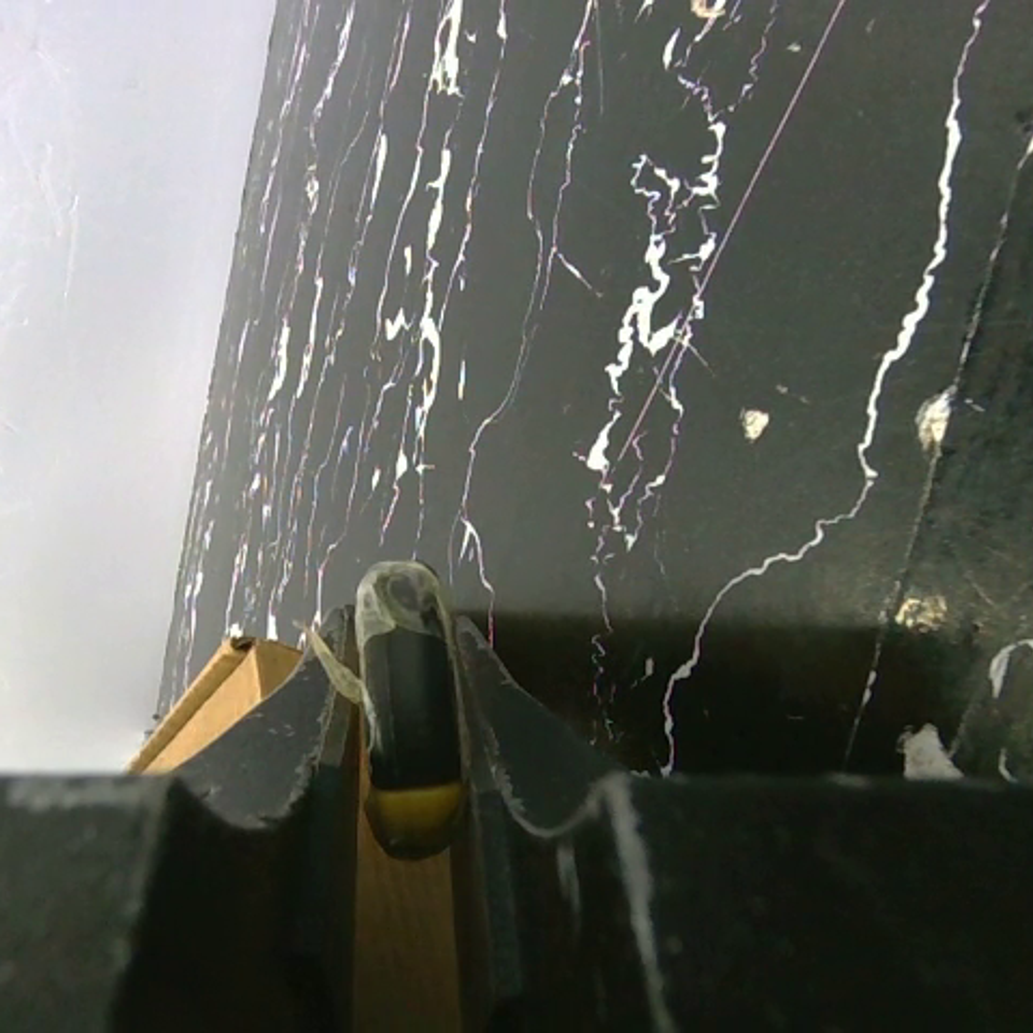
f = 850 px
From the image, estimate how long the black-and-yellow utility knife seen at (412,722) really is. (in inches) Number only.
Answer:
1.5
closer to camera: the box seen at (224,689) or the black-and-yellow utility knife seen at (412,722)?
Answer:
black-and-yellow utility knife
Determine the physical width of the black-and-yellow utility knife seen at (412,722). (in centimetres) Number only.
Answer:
1.2
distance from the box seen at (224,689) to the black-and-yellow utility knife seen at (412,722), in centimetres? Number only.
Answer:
9.3
